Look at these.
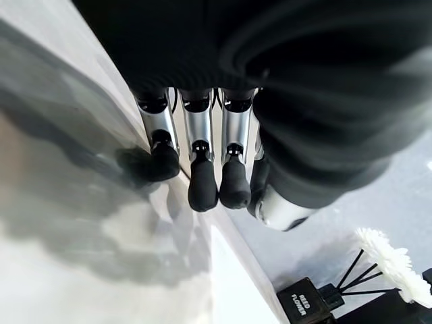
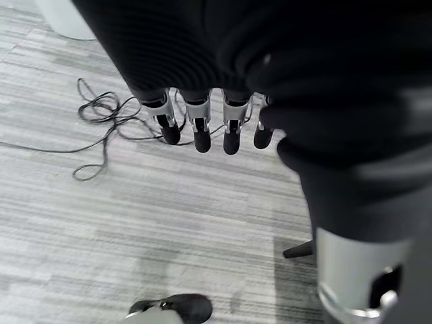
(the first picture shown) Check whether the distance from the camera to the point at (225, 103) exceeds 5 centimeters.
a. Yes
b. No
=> a. Yes
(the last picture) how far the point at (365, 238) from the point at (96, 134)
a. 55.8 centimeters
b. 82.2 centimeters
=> b. 82.2 centimeters
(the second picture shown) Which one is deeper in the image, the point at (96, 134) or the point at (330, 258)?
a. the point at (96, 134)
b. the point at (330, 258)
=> a. the point at (96, 134)
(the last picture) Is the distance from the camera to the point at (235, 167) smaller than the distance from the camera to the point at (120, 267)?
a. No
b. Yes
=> a. No
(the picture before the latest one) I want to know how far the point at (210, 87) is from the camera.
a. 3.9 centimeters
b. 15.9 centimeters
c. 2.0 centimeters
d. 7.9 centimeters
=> d. 7.9 centimeters
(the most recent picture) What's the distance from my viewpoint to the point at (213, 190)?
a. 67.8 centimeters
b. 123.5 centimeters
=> a. 67.8 centimeters
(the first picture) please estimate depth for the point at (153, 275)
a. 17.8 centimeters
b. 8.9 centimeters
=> b. 8.9 centimeters
